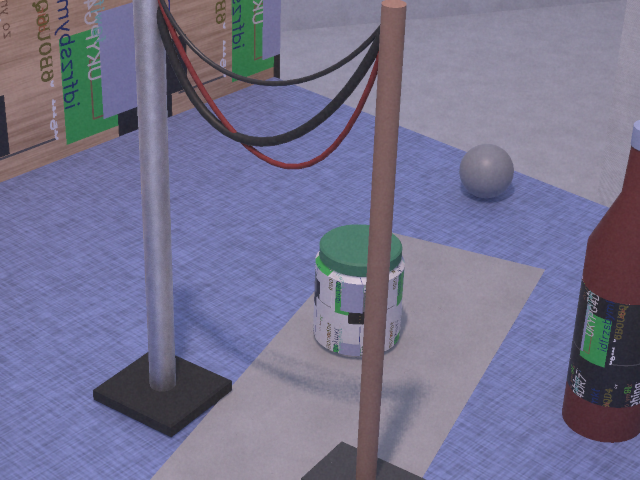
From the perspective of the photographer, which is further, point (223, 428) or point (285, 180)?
point (285, 180)

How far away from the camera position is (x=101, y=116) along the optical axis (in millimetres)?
1690

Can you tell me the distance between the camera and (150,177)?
110.4cm

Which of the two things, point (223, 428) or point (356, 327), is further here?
point (356, 327)

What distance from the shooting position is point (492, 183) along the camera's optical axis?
1566 mm

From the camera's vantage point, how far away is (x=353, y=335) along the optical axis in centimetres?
127.9

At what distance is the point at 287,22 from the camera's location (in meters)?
4.490

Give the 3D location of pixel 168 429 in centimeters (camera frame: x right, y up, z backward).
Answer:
(-13.7, -17.1, -117.5)

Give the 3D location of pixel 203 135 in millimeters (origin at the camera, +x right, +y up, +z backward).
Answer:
(-156, 140, -1738)

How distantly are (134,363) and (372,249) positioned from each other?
1.167ft

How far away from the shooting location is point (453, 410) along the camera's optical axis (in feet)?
4.028

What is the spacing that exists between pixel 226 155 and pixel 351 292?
19.12 inches

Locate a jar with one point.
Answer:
[349,290]

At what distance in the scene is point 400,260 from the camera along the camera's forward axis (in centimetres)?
127.3

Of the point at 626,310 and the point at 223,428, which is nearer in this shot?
the point at 626,310

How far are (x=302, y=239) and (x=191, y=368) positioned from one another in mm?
301

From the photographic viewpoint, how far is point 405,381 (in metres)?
1.266

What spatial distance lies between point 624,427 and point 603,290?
0.479 ft
